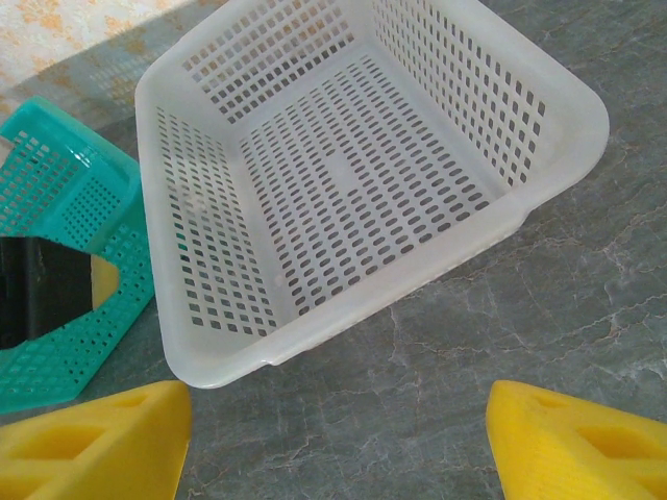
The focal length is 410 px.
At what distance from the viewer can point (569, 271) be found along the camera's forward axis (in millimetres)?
262

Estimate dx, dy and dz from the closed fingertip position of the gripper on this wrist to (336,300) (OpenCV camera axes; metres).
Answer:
(-0.001, -0.008, 0.111)

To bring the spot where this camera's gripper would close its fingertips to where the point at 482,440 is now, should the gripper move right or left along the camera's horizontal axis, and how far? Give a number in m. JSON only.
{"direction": "right", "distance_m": 0.086}

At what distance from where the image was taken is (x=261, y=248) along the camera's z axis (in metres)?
0.359

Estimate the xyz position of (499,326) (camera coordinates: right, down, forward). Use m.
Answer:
(0.106, 0.052, 0.265)

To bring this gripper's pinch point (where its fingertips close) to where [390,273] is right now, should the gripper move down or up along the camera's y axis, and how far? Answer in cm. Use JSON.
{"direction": "up", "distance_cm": 2.2}

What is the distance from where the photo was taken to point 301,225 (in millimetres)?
363

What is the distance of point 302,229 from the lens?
35.9cm

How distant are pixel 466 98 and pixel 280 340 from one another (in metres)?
0.219

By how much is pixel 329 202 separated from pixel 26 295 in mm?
225

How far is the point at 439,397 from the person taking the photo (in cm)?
26.2

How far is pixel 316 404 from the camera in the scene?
29.4 cm

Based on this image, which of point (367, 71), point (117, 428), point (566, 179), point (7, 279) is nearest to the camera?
point (117, 428)

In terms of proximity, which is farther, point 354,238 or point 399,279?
point 354,238

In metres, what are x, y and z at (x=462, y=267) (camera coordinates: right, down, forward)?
(0.089, 0.015, 0.291)

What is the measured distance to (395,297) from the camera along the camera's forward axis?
7.82 inches

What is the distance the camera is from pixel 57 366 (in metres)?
0.359

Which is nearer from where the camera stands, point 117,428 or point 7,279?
point 117,428

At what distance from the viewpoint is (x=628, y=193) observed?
0.874ft

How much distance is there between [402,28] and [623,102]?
0.182m

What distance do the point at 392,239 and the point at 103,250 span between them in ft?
0.794

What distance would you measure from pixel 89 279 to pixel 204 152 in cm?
18.9

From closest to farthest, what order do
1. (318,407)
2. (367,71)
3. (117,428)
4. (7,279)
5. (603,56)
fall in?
1. (117,428)
2. (7,279)
3. (318,407)
4. (603,56)
5. (367,71)

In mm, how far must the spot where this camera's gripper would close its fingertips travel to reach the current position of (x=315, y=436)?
216

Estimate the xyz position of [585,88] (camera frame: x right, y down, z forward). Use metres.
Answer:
(0.121, -0.078, 0.197)

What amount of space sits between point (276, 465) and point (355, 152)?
0.264 metres
